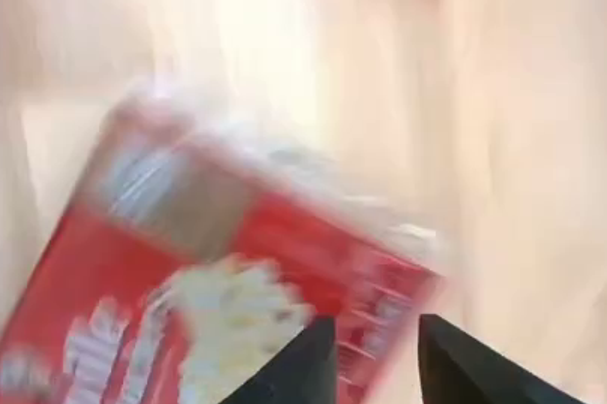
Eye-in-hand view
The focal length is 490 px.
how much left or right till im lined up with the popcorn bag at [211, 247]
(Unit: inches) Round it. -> Maybe 2 in left.
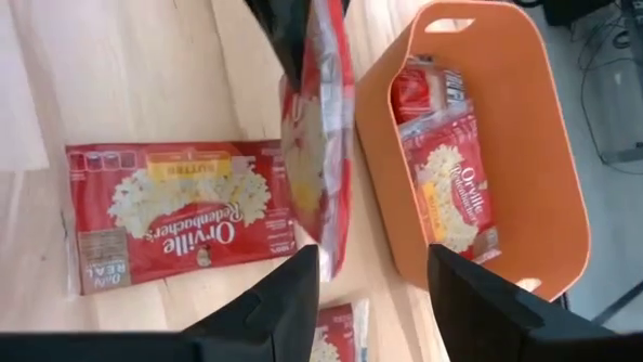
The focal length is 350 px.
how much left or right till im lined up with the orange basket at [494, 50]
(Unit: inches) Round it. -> Maybe 6 in right.
